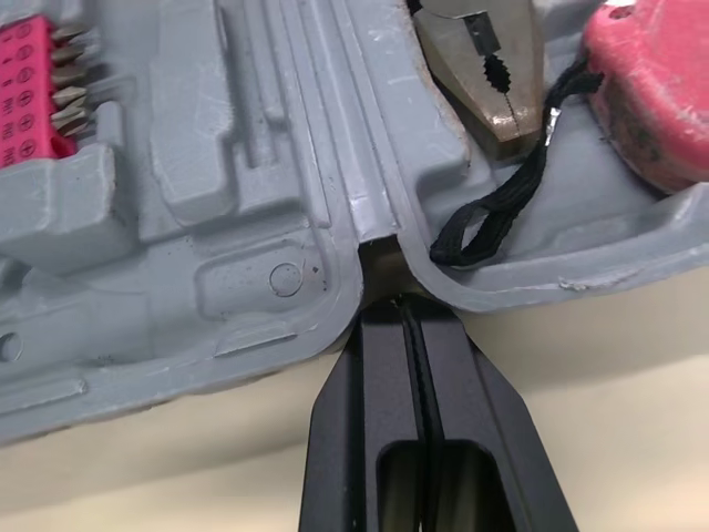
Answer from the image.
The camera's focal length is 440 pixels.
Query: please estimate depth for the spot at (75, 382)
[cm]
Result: 8.9
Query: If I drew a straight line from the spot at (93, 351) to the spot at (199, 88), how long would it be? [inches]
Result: 2.7
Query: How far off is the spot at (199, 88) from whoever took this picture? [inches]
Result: 4.2
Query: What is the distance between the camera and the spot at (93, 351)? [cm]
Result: 10.5
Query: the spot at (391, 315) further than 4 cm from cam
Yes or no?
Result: yes
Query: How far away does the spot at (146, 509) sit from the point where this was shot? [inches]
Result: 4.1
